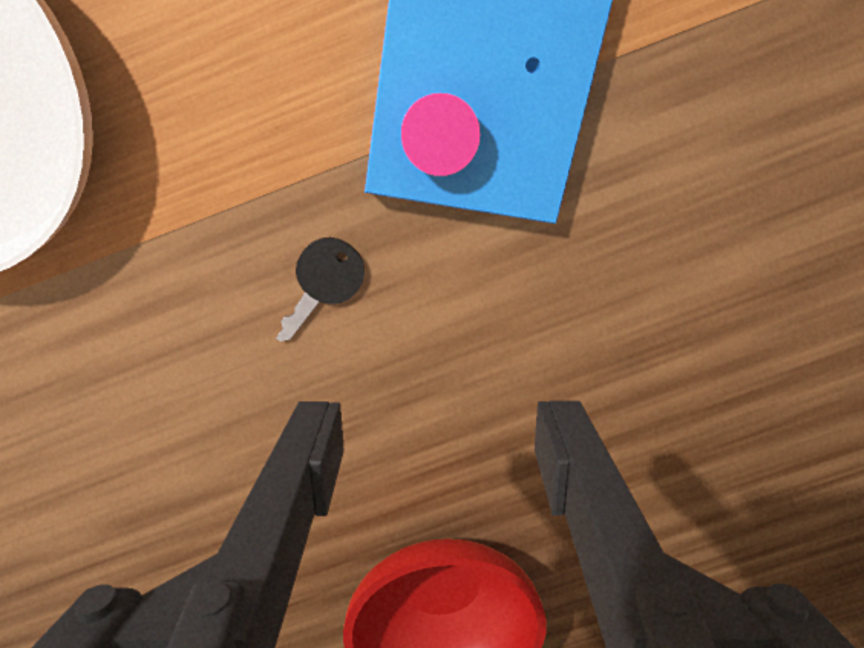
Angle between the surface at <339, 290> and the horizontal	0 degrees
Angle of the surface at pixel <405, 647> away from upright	46 degrees
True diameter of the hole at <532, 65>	0.005 meters
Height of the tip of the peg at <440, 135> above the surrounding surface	0.010 meters
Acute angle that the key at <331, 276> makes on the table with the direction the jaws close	70 degrees
